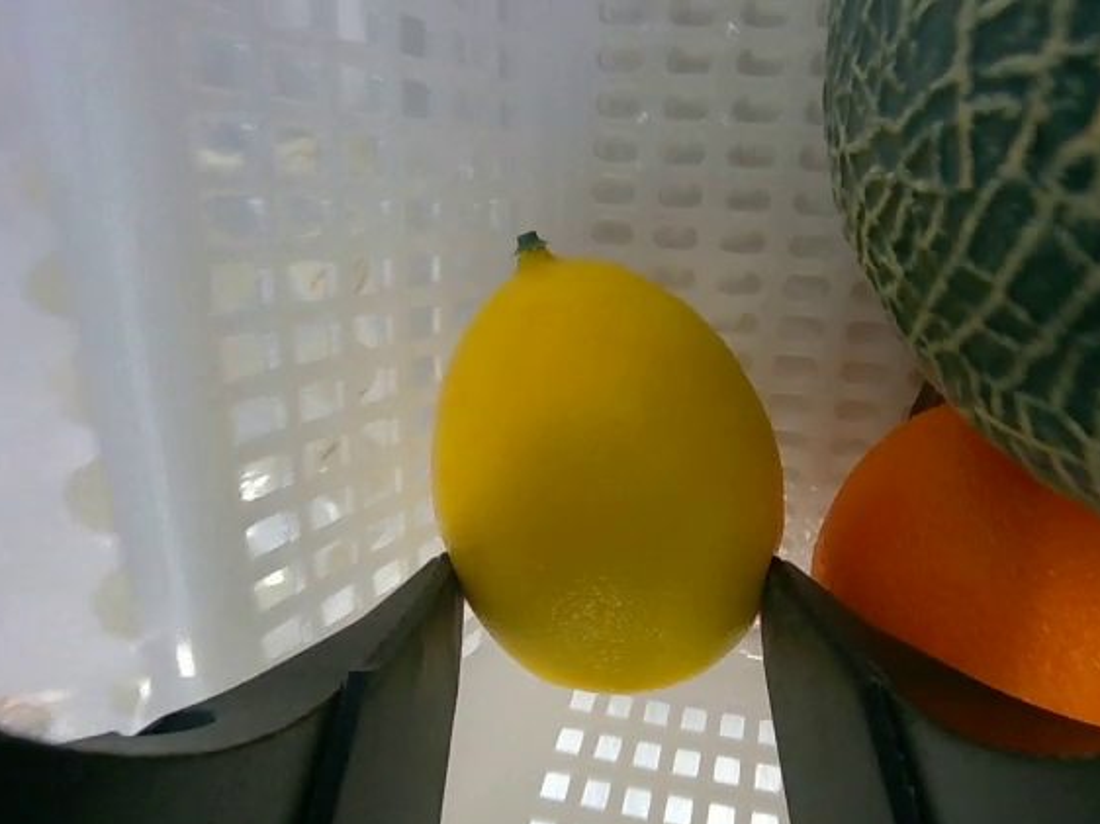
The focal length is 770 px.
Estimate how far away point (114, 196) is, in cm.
10.0
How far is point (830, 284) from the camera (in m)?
0.178
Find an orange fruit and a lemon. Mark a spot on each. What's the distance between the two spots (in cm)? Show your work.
Orange fruit: at (1077, 615), depth ≈ 12.0 cm
Lemon: at (607, 480), depth ≈ 12.3 cm
Difference across the image ≈ 7.8 cm
Depth difference = 12.3 - 12.0 = 0.3 cm
Straight-line distance = √(difference across the image² + depth difference²) = √(7.8² + 0.3²) = 7.8 cm
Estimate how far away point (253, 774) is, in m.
0.061
